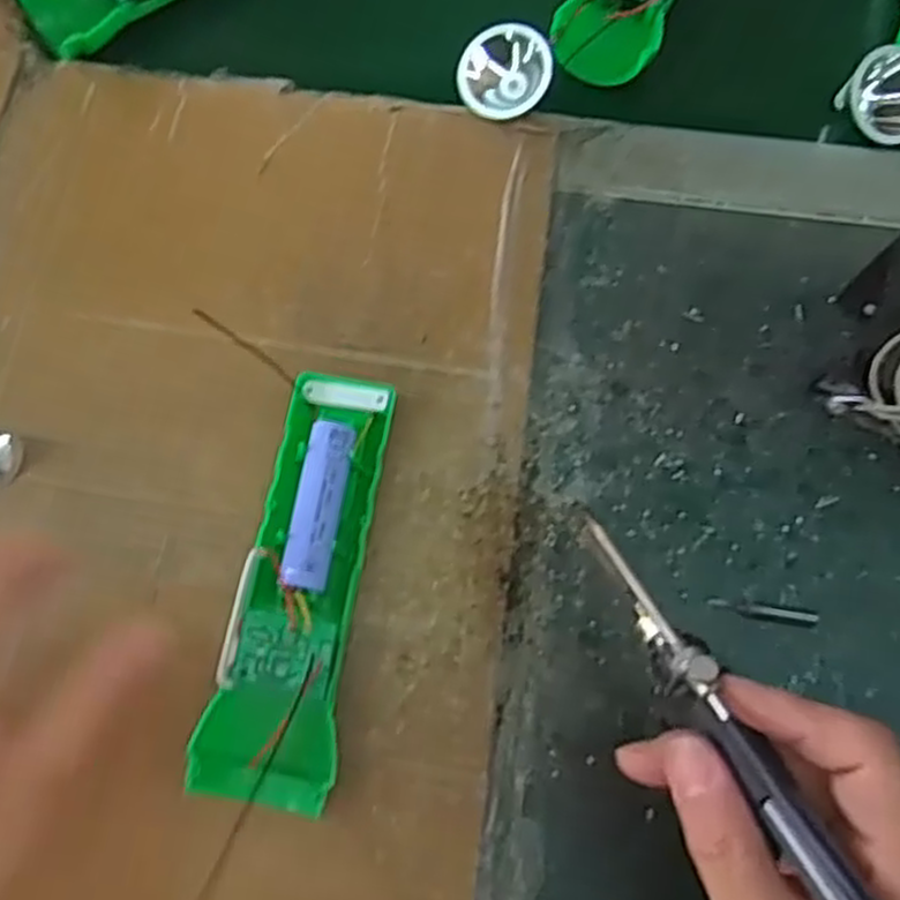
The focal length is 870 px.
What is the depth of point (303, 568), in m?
0.31
